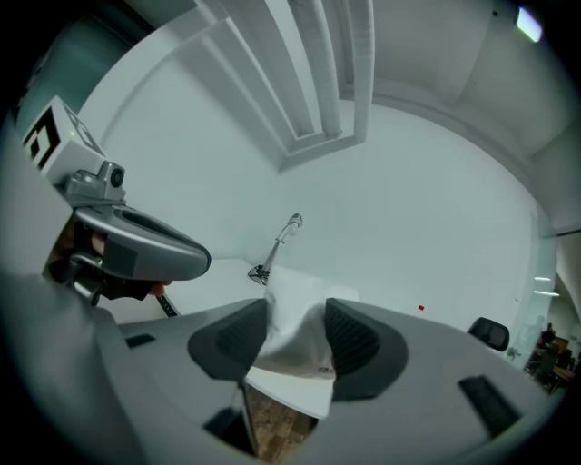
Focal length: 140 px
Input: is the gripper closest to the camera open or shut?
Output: it's at least partly open, with a gap between its fingers.
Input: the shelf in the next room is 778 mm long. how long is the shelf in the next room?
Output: the shelf in the next room is 778 mm long.
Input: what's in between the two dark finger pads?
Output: something white and crumpled-looking
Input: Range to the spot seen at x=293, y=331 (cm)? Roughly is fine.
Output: 10 cm.
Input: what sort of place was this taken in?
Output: an indoor room with white walls
